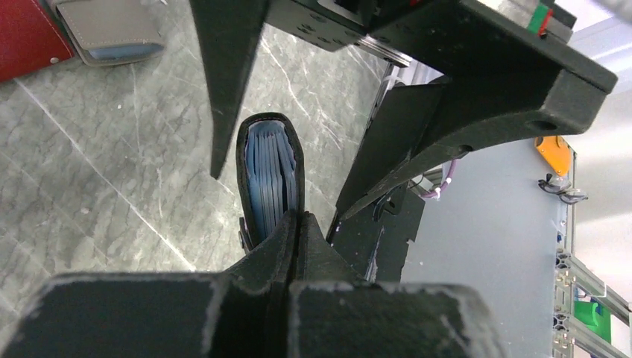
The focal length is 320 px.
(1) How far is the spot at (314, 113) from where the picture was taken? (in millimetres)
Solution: 408 mm.
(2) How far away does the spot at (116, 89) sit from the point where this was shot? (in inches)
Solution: 11.7 in.
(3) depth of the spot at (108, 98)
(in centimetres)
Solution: 29.2 cm.
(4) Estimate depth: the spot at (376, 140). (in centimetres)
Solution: 16.9 cm.
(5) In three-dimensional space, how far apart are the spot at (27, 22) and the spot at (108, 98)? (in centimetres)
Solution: 7.3 cm.
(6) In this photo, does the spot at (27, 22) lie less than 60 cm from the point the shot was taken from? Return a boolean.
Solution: True
